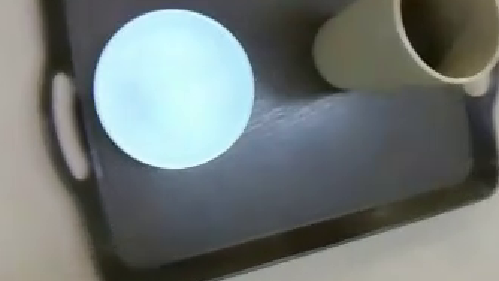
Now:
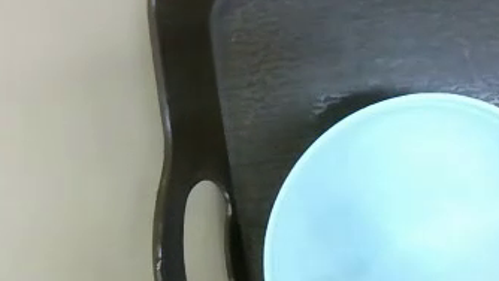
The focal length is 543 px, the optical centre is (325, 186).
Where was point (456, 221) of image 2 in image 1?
[192, 82]
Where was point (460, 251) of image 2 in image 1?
[196, 97]
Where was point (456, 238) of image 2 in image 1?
[193, 90]
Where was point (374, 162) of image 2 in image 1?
[148, 51]
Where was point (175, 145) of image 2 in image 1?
[50, 50]
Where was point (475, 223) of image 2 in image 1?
[202, 81]
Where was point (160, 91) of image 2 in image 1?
[43, 23]
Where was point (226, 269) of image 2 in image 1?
[74, 123]
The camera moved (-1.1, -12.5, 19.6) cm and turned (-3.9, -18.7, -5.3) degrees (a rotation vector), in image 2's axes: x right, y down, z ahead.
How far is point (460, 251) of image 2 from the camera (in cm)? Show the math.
Same point in image 1: (196, 97)
Lens distortion: small
Corrected for the turn = (196, 97) rotated by (3.9, 18.7, 5.3) degrees = (385, 57)
Shift in y = 57 - 251 = -194 px
Pixels from centre = 57 - 186 = -129 px
Depth = (focal length * move down - pixels from centre * move ahead) / shift = (543 * (-12.5) - (-129) * 19.6) / (-194) = (-6787.5 - (-2528.4)) / (-194) = -4259.1 / (-194) = 22.0 cm
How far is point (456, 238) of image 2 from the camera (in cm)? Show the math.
Same point in image 1: (193, 90)
Lens distortion: small
Corrected for the turn = (193, 90) rotated by (3.9, 18.7, 5.3) degrees = (383, 50)
Shift in y = 50 - 238 = -188 px
Pixels from centre = 50 - 186 = -136 px
Depth = (focal length * move down - pixels from centre * move ahead) / shift = (543 * (-12.5) - (-136) * 19.6) / (-188) = (-6787.5 - (-2665.6)) / (-188) = -4121.9 / (-188) = 21.9 cm
